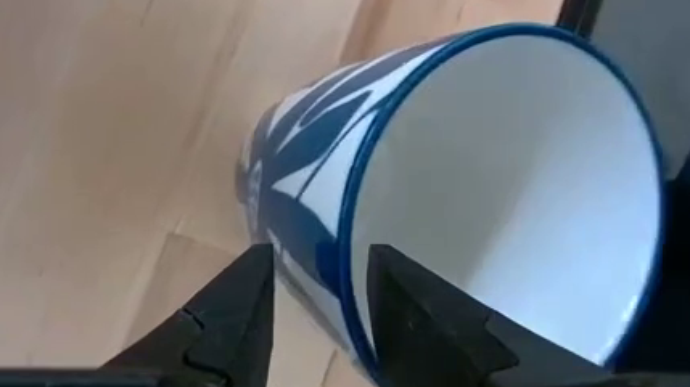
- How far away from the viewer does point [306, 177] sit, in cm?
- 11.3 cm from the camera.
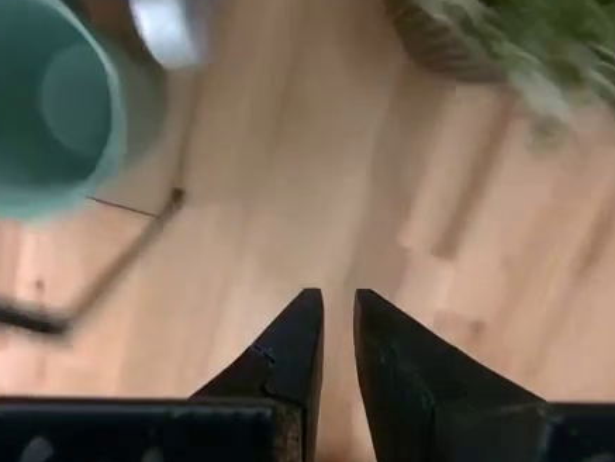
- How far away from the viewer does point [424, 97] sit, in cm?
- 30.6 cm from the camera.
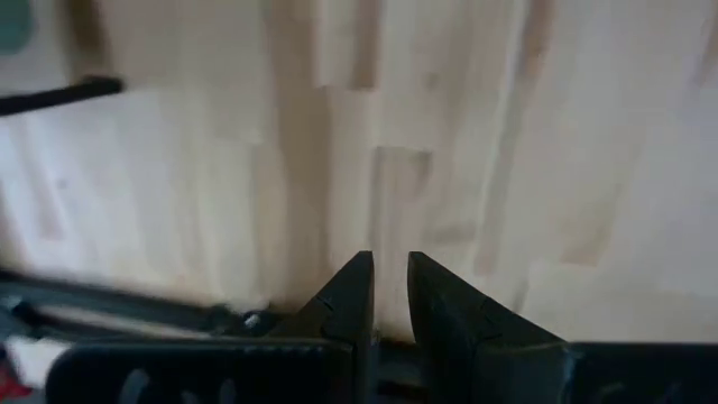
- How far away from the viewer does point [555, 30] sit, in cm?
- 22.0 cm from the camera.
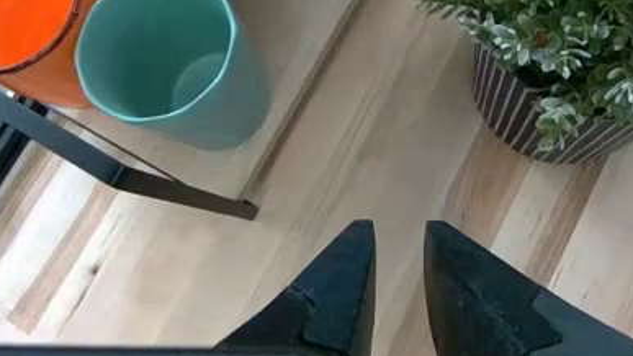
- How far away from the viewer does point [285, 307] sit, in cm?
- 6.9 cm from the camera.
